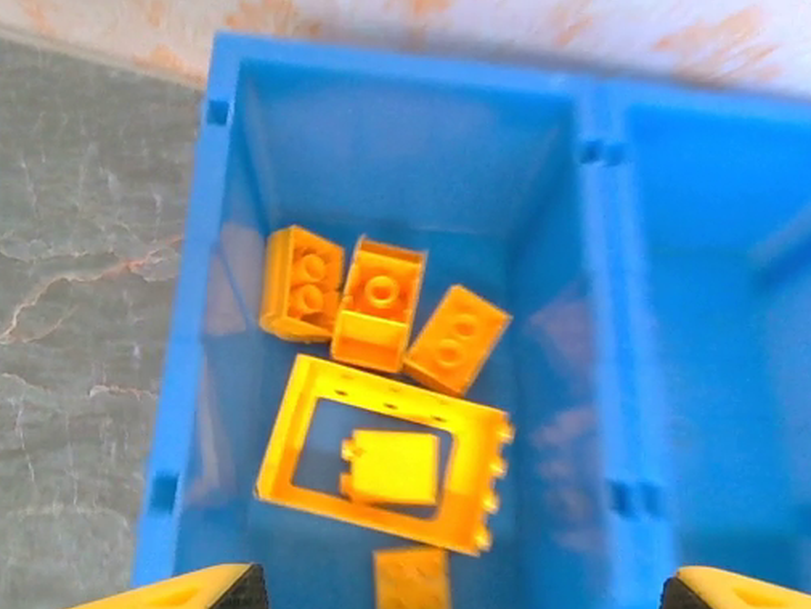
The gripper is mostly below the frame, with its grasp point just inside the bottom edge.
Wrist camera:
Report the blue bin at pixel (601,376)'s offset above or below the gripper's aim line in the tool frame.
down 2.8 centimetres
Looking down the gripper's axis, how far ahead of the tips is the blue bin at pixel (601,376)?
12.7 centimetres
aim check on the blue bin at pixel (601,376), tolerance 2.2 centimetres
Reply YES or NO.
NO
